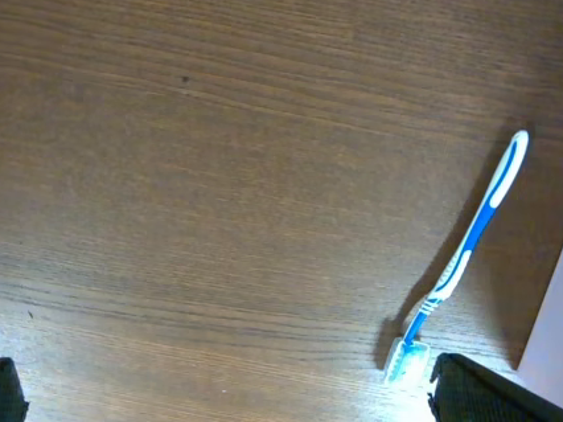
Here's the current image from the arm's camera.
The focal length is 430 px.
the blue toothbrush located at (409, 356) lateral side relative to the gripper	right
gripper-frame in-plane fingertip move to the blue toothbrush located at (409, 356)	123 mm to the right, 140 mm down
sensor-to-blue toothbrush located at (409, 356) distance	299 mm
